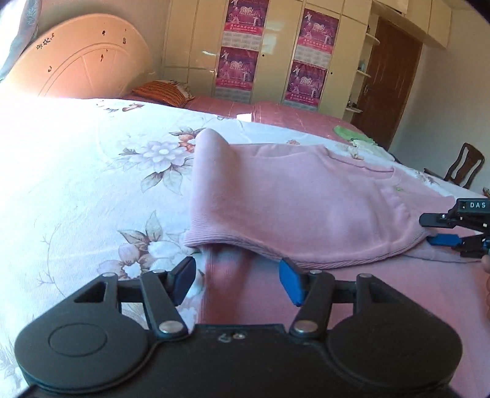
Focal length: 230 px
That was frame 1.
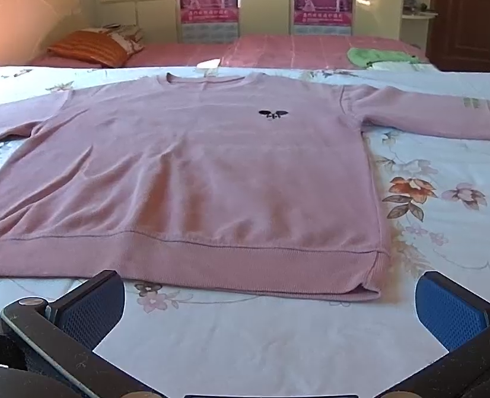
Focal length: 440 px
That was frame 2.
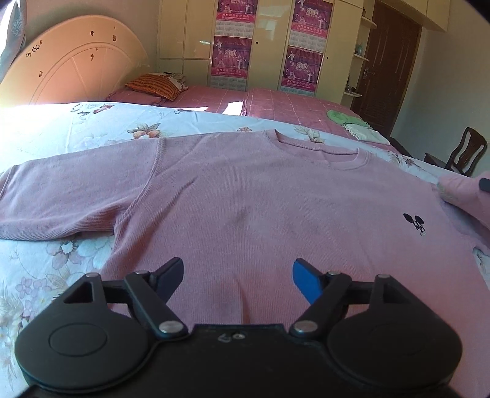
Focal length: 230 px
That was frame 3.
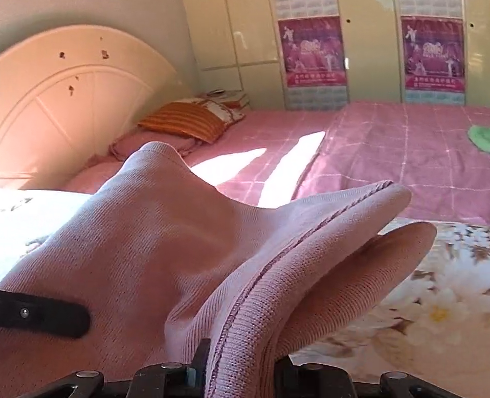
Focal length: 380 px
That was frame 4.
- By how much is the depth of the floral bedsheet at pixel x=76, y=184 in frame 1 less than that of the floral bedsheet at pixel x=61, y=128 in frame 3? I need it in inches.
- 5.1 in
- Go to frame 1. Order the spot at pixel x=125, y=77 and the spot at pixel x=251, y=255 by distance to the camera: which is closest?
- the spot at pixel x=251, y=255
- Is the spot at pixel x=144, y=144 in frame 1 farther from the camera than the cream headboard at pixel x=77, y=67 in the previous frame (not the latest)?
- no
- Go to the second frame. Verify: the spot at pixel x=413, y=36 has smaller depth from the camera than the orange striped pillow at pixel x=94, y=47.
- no
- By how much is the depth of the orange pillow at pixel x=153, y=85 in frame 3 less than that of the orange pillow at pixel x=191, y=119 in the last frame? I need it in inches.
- 15.2 in
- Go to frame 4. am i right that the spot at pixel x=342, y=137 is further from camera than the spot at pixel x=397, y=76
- no
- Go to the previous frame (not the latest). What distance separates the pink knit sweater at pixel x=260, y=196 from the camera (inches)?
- 10.1 in
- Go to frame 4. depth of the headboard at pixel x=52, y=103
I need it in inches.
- 53.9 in
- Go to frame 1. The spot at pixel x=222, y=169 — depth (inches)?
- 9.5 in
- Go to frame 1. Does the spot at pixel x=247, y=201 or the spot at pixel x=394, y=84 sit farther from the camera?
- the spot at pixel x=394, y=84
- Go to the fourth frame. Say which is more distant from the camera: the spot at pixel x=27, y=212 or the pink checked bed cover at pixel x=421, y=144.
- the pink checked bed cover at pixel x=421, y=144
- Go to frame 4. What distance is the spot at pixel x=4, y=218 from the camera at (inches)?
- 22.4 in
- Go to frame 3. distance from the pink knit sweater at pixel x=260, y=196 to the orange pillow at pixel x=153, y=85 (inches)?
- 60.4 in
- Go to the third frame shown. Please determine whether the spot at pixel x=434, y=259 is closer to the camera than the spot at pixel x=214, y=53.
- yes
